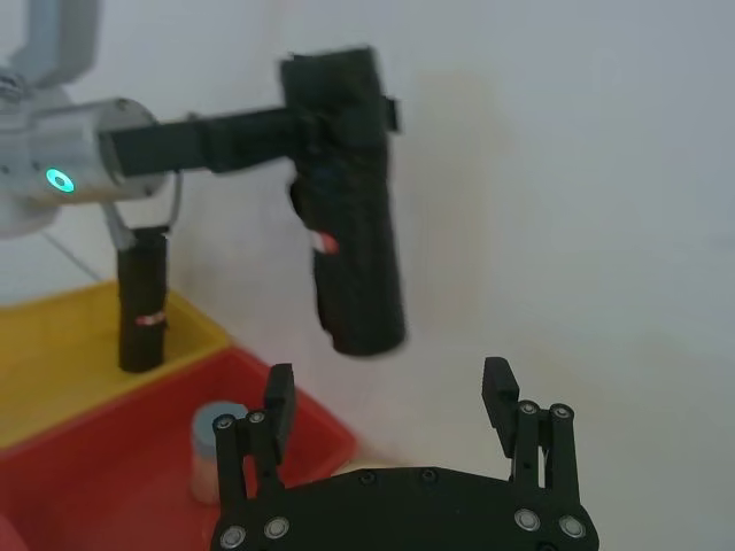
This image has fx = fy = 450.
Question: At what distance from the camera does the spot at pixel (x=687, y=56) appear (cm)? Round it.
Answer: 24 centimetres.

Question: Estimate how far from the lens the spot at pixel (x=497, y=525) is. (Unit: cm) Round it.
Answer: 10 centimetres.

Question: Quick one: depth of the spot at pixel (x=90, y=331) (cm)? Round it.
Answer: 51 centimetres.

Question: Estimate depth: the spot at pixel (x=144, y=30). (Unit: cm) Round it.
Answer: 45 centimetres.

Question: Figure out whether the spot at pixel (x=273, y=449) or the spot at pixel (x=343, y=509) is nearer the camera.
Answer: The spot at pixel (x=343, y=509).

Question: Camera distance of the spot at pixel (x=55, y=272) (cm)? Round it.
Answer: 57 centimetres.

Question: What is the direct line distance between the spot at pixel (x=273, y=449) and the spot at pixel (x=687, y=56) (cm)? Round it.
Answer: 28 centimetres.

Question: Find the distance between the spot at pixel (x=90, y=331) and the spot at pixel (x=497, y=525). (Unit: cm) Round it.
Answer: 54 centimetres.

